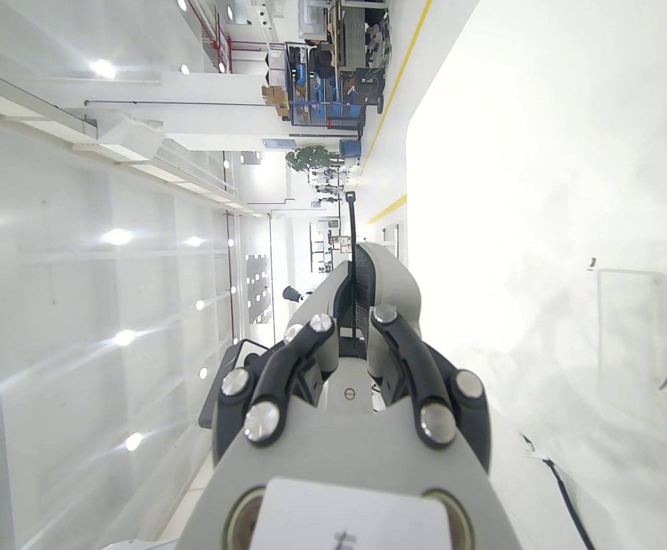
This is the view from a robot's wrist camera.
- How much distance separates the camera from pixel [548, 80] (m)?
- 0.236 m
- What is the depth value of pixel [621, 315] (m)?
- 0.182 m
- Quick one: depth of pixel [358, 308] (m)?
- 0.122 m
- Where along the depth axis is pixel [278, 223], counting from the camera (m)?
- 6.802 m
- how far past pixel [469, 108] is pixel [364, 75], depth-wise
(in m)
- 2.851 m
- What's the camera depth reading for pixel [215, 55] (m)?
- 5.663 m
